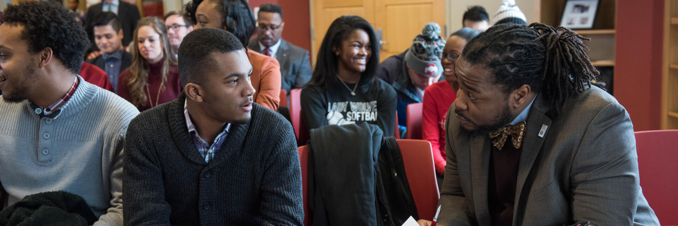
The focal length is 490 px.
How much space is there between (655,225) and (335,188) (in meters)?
1.01

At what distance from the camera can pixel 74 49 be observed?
1731 millimetres

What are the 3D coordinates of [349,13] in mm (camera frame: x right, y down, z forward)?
(145, -1428, 7004)

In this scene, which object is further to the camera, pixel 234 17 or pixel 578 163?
pixel 234 17

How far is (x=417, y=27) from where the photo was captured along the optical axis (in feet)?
21.5

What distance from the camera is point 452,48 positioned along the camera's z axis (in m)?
2.45

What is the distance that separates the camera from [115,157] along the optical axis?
165 cm

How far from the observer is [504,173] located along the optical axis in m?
1.45

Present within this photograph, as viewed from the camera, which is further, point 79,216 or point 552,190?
point 79,216

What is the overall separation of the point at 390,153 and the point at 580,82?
79 cm

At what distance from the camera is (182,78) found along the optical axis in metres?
1.51

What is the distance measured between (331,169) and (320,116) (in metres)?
0.84

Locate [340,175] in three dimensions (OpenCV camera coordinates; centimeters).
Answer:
(1, 24, 183)

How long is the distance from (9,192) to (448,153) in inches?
59.9

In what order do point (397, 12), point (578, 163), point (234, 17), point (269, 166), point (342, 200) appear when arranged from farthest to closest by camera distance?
point (397, 12)
point (234, 17)
point (342, 200)
point (269, 166)
point (578, 163)

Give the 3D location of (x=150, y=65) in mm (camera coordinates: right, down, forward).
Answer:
(-1259, -317, 3246)

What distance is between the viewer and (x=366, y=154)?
1.85m

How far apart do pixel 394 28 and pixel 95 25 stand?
3.74 m

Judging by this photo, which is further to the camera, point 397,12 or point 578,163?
point 397,12

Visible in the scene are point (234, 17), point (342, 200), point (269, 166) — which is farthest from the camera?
point (234, 17)

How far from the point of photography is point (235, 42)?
1.51 meters

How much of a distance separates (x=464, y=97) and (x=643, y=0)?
3.24 metres

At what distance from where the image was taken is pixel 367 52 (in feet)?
9.11
